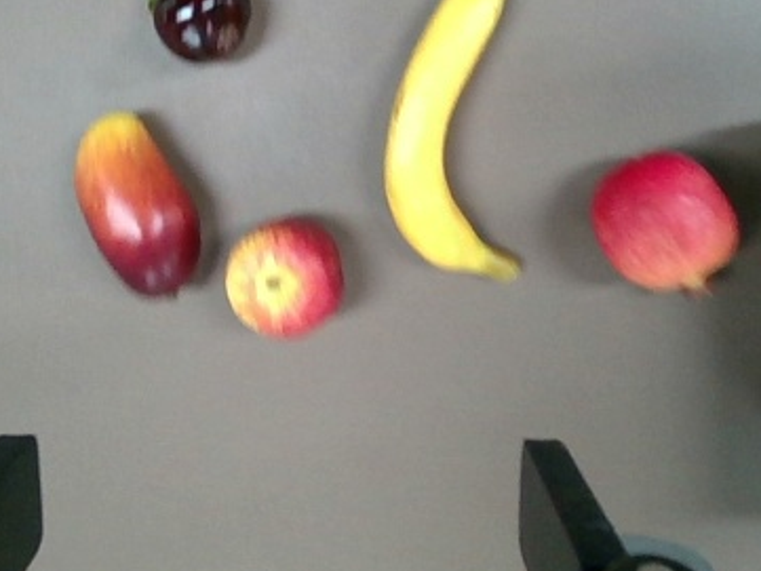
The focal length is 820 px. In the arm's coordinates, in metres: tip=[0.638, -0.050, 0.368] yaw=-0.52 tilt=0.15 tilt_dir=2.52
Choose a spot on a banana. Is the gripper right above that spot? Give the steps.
Banana: pixel (424, 211)
Spot straight below the gripper: (398, 232)
Offset right in the picture ≈ 0.017 m
Offset up in the picture ≈ 0.013 m
Picture right, in the arm's axes = (cos(yaw), sin(yaw)) = (cos(-0.52), sin(-0.52)) = (0.868, -0.497)
Picture up, in the arm's axes = (-sin(yaw), cos(yaw)) = (0.497, 0.868)
Move = offset right · picture right + offset up · picture up = 0.017 · (0.868, -0.497) + 0.013 · (0.497, 0.868) = (0.021, 0.003) m
New position = tip + move = (0.638, -0.050) + (0.021, 0.003) = (0.659, -0.047) m
Length of the move = √(0.021² + 0.003²) = 0.021 m
Lined up (within 0.02 m)? 0.021 ≥ 0.02, so no
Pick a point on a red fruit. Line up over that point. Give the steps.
Red fruit: pixel (665, 222)
Spot straight below the gripper: (398, 232)
Offset right in the picture ≈ 0.147 m
Offset up in the picture ≈ 0.011 m
Picture right, in the arm's axes = (cos(yaw), sin(yaw)) = (cos(-0.52), sin(-0.52)) = (0.868, -0.497)
Picture up, in the arm's axes = (-sin(yaw), cos(yaw)) = (0.497, 0.868)
Move = offset right · picture right + offset up · picture up = 0.147 · (0.868, -0.497) + 0.011 · (0.497, 0.868) = (0.133, -0.064) m
New position = tip + move = (0.638, -0.050) + (0.133, -0.064) = (0.771, -0.114) m
Length of the move = √(0.133² + (-0.064)²) = 0.148 m
Already lined up (within 0.02 m)? 0.148 ≥ 0.02, so no
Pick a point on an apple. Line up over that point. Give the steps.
Apple: pixel (285, 270)
Spot straight below the gripper: (398, 232)
Offset right in the picture ≈ -0.065 m
Offset up in the picture ≈ -0.019 m
Picture right, in the arm's axes = (cos(yaw), sin(yaw)) = (cos(-0.52), sin(-0.52)) = (0.868, -0.497)
Picture up, in the arm's axes = (-sin(yaw), cos(yaw)) = (0.497, 0.868)
Move = offset right · picture right + offset up · picture up = -0.065 · (0.868, -0.497) + (-0.019) · (0.497, 0.868) = (-0.066, 0.016) m
New position = tip + move = (0.638, -0.050) + (-0.066, 0.016) = (0.572, -0.034) m
Length of the move = √((-0.066)² + 0.016²) = 0.068 m
Already lined up (within 0.02 m)? 0.068 ≥ 0.02, so no
